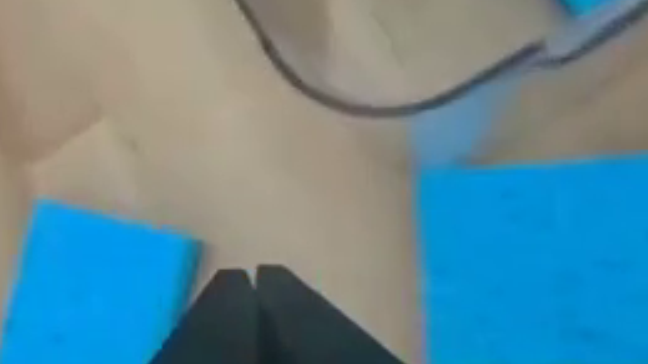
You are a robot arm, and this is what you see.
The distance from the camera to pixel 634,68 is 27.4 centimetres.
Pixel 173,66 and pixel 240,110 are 3.4 centimetres apart.
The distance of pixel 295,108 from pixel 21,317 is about 12.5 centimetres.
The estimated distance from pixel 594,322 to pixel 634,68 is 8.3 centimetres.
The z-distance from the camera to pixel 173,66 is 30.7 centimetres.
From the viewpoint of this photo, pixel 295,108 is 29.3 centimetres away.
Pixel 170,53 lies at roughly 30.8 centimetres from the camera.
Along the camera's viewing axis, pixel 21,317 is 27.9 centimetres out.
